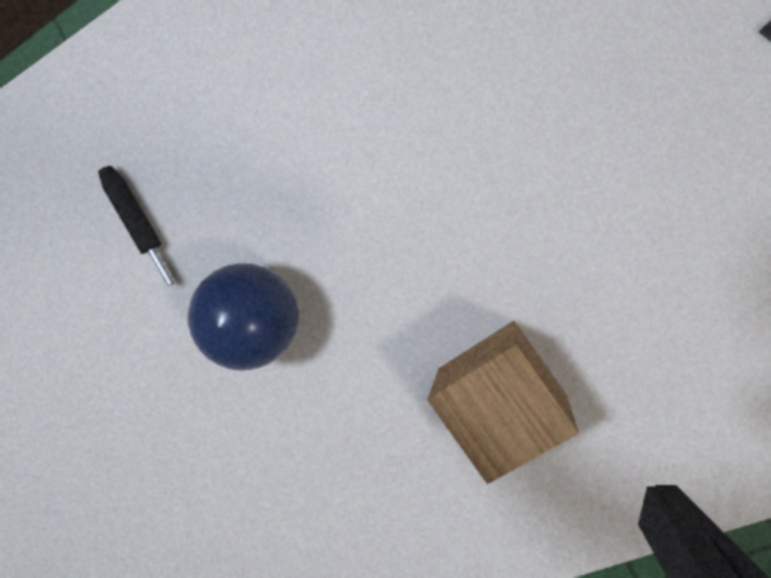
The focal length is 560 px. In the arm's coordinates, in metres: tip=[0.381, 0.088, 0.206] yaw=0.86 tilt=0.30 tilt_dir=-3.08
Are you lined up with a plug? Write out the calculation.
Plug: pixel (133, 219)
Going straight down, the gripper lands at: (428, 316)
Gap right in the image ≈ -0.126 m
Gap up in the image ≈ 0.038 m
Image right, in the arm's axes = (cos(yaw), sin(yaw)) = (cos(0.86), sin(0.86)) = (0.652, 0.758)
Image up, in the arm's axes = (-sin(yaw), cos(yaw)) = (-0.758, 0.652)
Move = gap right * image right + gap up * image up = -0.126 * (0.652, 0.758) + 0.038 * (-0.758, 0.652) = (-0.111, -0.071) m
Target = tip + move = (0.381, 0.088) + (-0.111, -0.071) = (0.270, 0.017) m
Distance to move = sqrt((-0.111)^2 + (-0.071)^2) = 0.132 m
Lined up (within 0.02 m)? 0.132 >= 0.02, so no
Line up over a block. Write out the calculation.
Block: pixel (502, 404)
Going straight down, the gripper lands at: (428, 316)
Gap right in the image ≈ 0.030 m
Gap up in the image ≈ -0.021 m
Image right, in the arm's axes = (cos(yaw), sin(yaw)) = (cos(0.86), sin(0.86)) = (0.652, 0.758)
Image up, in the arm's axes = (-sin(yaw), cos(yaw)) = (-0.758, 0.652)
Move = gap right * image right + gap up * image up = 0.030 * (0.652, 0.758) + (-0.021) * (-0.758, 0.652) = (0.035, 0.009) m
Target = tip + move = (0.381, 0.088) + (0.035, 0.009) = (0.416, 0.097) m
Distance to move = sqrt(0.035^2 + 0.009^2) = 0.036 m
Lined up before the move (within 0.02 m)? 0.036 >= 0.02, so no
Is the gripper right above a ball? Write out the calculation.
Ball: pixel (243, 316)
Going straight down, the gripper lands at: (428, 316)
Gap right in the image ≈ -0.063 m
Gap up in the image ≈ 0.005 m
Image right, in the arm's axes = (cos(yaw), sin(yaw)) = (cos(0.86), sin(0.86)) = (0.652, 0.758)
Image up, in the arm's axes = (-sin(yaw), cos(yaw)) = (-0.758, 0.652)
Move = gap right * image right + gap up * image up = -0.063 * (0.652, 0.758) + 0.005 * (-0.758, 0.652) = (-0.045, -0.044) m
Target = tip + move = (0.381, 0.088) + (-0.045, -0.044) = (0.336, 0.044) m
Distance to move = sqrt((-0.045)^2 + (-0.044)^2) = 0.063 m
Lined up (within 0.02 m)? 0.063 >= 0.02, so no
